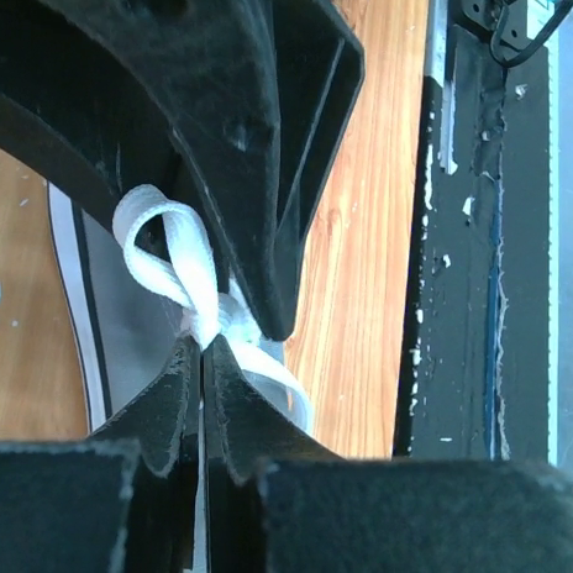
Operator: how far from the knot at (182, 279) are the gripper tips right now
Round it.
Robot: 3 centimetres
